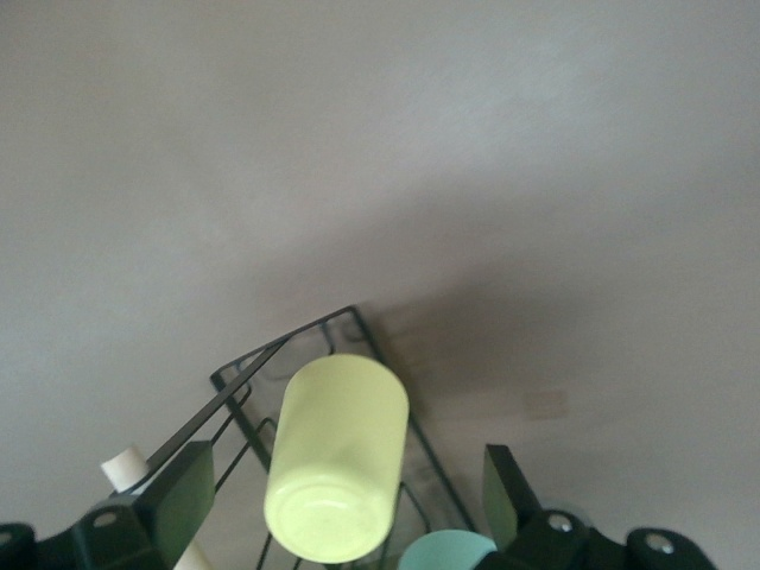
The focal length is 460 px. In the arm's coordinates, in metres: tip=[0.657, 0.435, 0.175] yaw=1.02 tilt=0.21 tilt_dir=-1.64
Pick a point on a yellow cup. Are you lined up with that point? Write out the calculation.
Yellow cup: pixel (341, 430)
Spot straight below the gripper: (377, 394)
Gap right in the picture ≈ -0.011 m
Gap up in the picture ≈ -0.005 m
Picture right, in the arm's axes = (cos(yaw), sin(yaw)) = (cos(1.02), sin(1.02)) = (0.523, 0.852)
Picture up, in the arm's axes = (-sin(yaw), cos(yaw)) = (-0.852, 0.523)
Move = gap right × picture right + gap up × picture up = -0.011 × (0.523, 0.852) + (-0.005) × (-0.852, 0.523) = (-0.001, -0.012) m
New position = tip + move = (0.657, 0.435) + (-0.001, -0.012) = (0.656, 0.423) m
Length of the move = √((-0.001)² + (-0.012)²) = 0.012 m
Lined up (within 0.02 m)? 0.012 < 0.02, so yes
